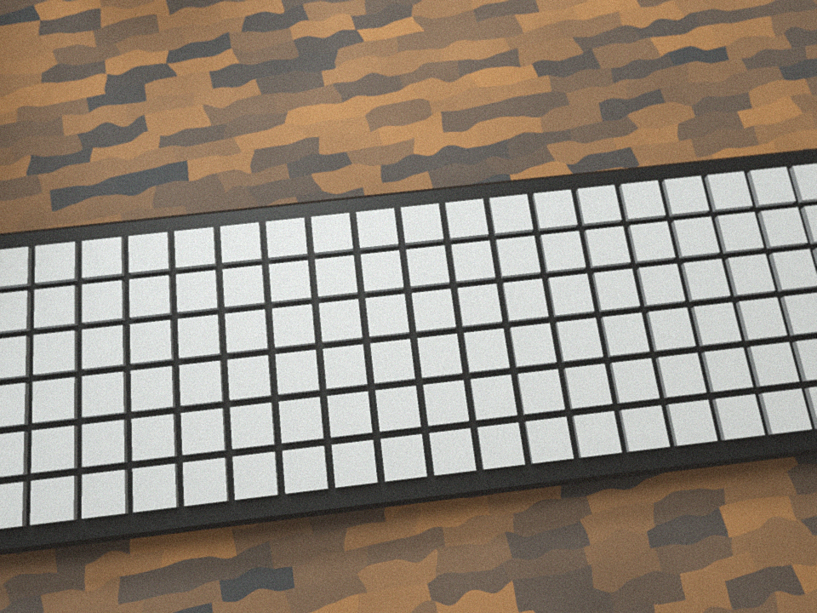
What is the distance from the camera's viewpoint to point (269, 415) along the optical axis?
0.917 feet

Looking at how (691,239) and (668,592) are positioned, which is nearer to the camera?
(668,592)

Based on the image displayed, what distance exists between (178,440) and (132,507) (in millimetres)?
29

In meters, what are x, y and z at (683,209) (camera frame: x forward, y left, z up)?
(0.305, -0.117, 0.041)

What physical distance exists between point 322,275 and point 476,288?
2.48 inches

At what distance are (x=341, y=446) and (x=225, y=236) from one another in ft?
0.327

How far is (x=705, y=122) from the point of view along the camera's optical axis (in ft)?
1.100

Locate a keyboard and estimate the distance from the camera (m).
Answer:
(404,347), 0.287 m

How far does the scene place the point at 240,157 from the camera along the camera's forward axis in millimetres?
327

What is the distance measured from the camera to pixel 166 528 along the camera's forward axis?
27.1 cm

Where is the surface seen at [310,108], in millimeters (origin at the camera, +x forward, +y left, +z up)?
(334, 46, 92)

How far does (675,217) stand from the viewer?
0.307 metres

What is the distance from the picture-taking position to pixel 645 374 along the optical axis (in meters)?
0.286

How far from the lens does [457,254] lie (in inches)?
11.74

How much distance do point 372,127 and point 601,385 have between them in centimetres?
15.5

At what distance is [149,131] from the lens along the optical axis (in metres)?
0.330

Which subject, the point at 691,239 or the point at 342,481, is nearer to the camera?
the point at 342,481
